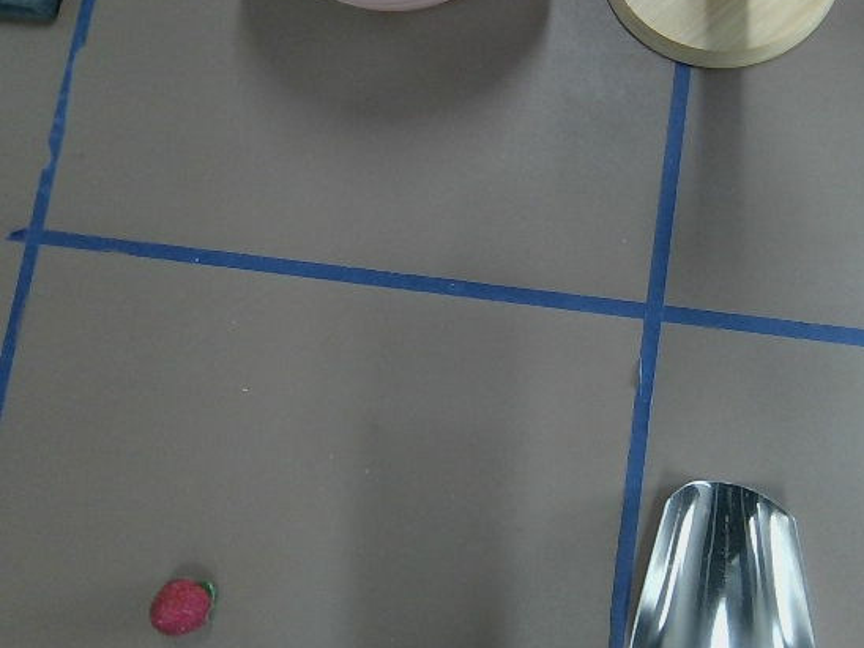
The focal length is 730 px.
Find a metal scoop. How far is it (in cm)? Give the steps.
Location: (722, 631)
Opposite edges: (640, 596), (806, 596)
Size in pixels = 806 - 640 = 166 px
Real size ≈ 9.0 cm
Depth = focal length · real size / size in pixels = 730 · 9.0 / 166 = 39.6 cm
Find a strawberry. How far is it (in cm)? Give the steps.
Location: (180, 609)
Opposite edges: (182, 579), (182, 633)
Size in pixels = 633 - 579 = 54 px
Real size ≈ 2.9 cm
Depth = focal length · real size / size in pixels = 730 · 2.9 / 54 = 39.2 cm
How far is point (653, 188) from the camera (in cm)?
44.6
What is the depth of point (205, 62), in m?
0.48
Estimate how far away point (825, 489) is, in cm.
41.8
